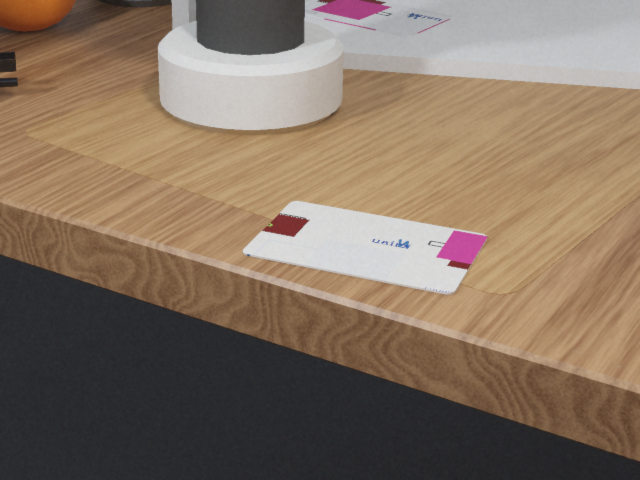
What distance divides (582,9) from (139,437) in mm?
841

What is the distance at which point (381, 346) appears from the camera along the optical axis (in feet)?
1.466

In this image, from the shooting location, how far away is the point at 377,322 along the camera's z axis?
444mm

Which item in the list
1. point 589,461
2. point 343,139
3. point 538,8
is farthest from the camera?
point 589,461

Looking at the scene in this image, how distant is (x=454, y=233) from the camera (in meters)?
0.497

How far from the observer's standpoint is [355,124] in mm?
609

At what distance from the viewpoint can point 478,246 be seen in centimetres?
48.7

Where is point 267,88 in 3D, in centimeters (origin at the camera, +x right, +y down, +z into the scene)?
(-2.5, -7.2, 58.0)

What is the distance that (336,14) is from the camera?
0.748 metres

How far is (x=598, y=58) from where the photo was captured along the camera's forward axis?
2.235 ft

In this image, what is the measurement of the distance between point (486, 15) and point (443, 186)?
247 millimetres

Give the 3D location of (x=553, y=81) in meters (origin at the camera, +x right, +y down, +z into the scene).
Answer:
(0.128, -0.087, 0.670)

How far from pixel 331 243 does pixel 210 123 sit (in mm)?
132

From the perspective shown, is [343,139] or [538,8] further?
[538,8]

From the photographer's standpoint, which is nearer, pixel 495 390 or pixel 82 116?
pixel 495 390

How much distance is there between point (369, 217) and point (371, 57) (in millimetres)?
195

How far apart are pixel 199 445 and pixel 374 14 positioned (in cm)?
78.0

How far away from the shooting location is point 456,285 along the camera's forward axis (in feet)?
1.500

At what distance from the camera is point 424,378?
0.442 meters

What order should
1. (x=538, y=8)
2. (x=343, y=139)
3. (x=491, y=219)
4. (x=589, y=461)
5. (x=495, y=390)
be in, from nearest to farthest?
1. (x=495, y=390)
2. (x=491, y=219)
3. (x=343, y=139)
4. (x=538, y=8)
5. (x=589, y=461)

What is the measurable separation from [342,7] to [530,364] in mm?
397

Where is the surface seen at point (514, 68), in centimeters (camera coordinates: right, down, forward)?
(10.7, -9.4, 67.1)
